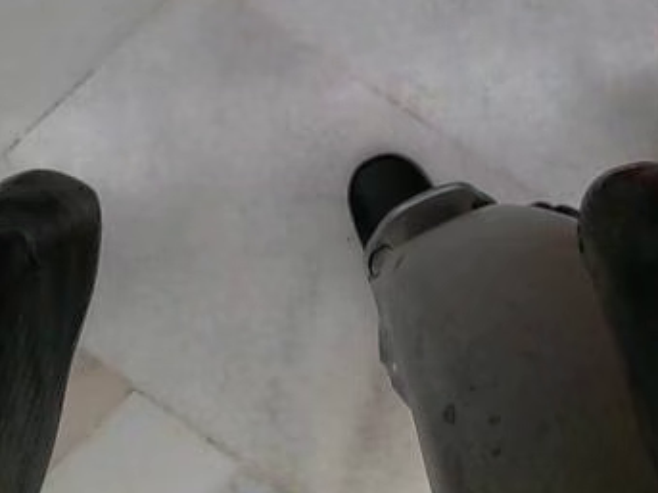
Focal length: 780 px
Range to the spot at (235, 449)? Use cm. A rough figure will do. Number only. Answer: 65
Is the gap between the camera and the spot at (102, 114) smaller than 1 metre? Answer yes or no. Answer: Yes
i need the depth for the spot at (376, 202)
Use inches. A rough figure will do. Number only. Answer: 23
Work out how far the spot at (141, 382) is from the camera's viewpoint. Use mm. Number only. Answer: 643
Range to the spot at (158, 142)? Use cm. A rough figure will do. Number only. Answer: 61
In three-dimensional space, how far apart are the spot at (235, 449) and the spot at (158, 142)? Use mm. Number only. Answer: 255
